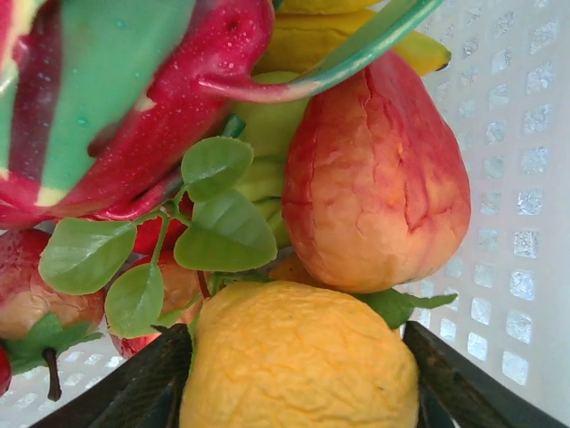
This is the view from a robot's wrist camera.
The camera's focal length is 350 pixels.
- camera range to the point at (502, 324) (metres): 0.17
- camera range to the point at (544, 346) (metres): 0.17
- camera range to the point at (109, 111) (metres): 0.06
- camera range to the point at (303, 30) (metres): 0.12
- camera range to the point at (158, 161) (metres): 0.08
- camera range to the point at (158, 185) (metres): 0.10
